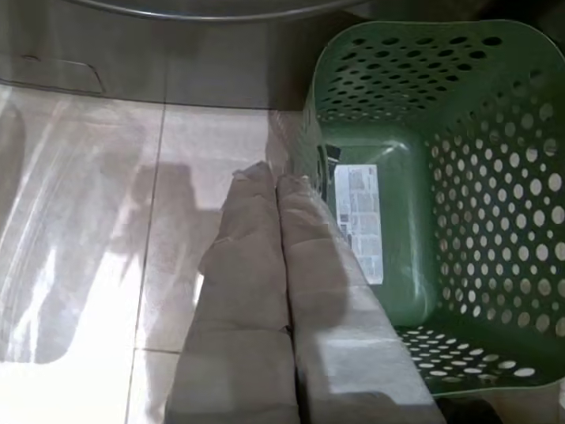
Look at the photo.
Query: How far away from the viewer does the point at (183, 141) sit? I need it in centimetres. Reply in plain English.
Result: The camera is 80.2 centimetres from the point at (183, 141).
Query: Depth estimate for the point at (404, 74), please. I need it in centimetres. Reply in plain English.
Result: That's 65.8 centimetres.
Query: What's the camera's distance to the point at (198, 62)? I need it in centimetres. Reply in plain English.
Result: About 62.0 centimetres from the camera.
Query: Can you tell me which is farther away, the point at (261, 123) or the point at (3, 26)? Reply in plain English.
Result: the point at (261, 123)
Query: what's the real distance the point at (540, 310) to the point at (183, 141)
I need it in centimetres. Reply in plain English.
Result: Around 53.5 centimetres, point to point.
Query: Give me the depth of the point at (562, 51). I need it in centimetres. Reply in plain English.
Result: 57.5 centimetres from the camera.
